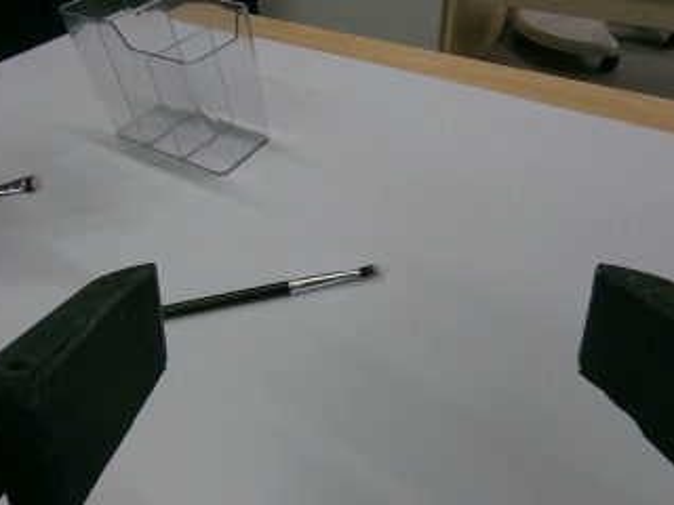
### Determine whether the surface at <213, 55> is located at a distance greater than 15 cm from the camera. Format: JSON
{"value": true}

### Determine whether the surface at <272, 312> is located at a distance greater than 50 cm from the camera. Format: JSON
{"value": false}

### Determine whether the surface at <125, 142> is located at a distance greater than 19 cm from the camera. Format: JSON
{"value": true}

